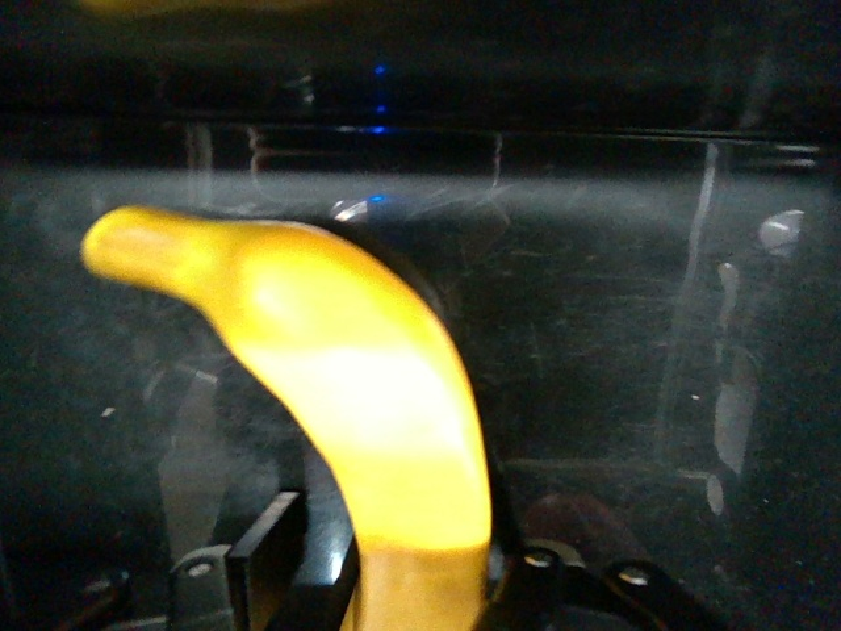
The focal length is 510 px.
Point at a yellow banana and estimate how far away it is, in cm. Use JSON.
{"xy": [354, 393], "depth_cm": 10.6}
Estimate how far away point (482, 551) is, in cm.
11.9
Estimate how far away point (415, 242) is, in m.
0.132
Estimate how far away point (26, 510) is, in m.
0.150
